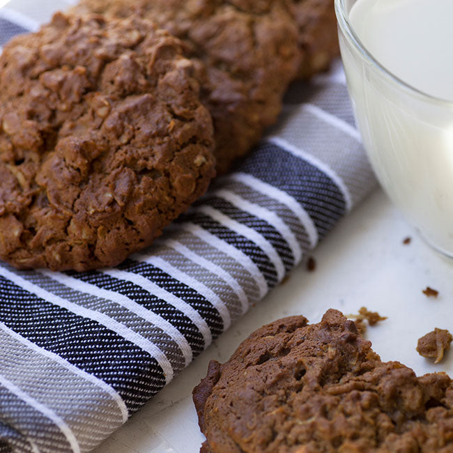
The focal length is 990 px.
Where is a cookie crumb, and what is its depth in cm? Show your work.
Pixel: (366, 317)
Edges: (348, 317), (386, 316)
Apparent span = √((386 − 348)² + (317 − 316)²) = 38 px
Physical span ≈ 1.3 cm
Distance from the camera = focal length × physical span ÷ apparent span = 990 × 1.3 ÷ 38 = 33.9 cm
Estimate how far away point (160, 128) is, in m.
0.328
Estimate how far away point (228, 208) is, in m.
0.352
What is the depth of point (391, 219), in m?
0.370
